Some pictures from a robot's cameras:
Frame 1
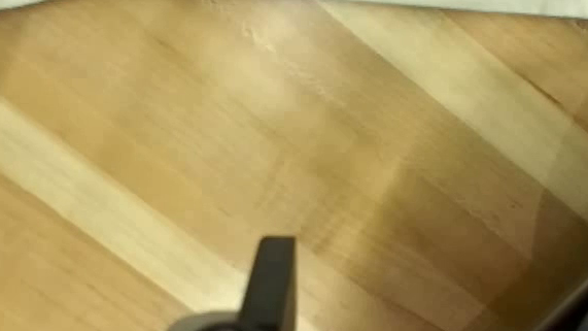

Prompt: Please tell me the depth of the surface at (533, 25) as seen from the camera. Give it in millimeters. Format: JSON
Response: {"result_mm": 280}

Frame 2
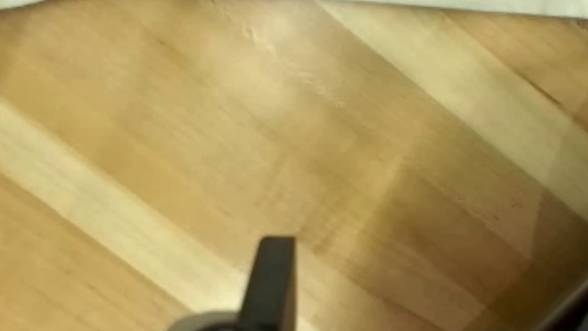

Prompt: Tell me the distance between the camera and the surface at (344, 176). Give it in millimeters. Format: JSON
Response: {"result_mm": 306}

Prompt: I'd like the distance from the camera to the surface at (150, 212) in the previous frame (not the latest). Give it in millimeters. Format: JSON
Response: {"result_mm": 320}

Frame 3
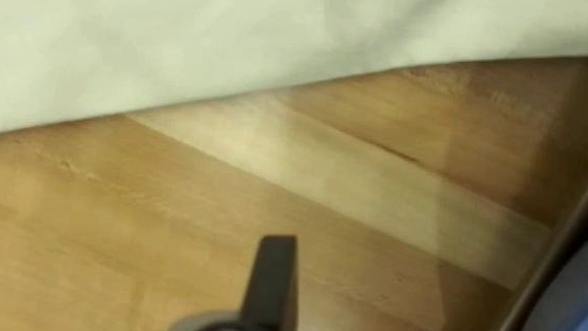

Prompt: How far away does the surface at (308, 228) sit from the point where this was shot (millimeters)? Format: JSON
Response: {"result_mm": 271}

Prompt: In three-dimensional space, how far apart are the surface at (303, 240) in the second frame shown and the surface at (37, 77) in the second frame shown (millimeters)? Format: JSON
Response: {"result_mm": 124}

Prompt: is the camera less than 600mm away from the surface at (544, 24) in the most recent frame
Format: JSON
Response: {"result": true}

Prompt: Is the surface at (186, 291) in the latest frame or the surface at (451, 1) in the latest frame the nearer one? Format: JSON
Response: {"result": "surface at (451, 1) in the latest frame"}

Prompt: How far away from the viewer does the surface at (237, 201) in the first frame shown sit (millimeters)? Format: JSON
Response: {"result_mm": 314}

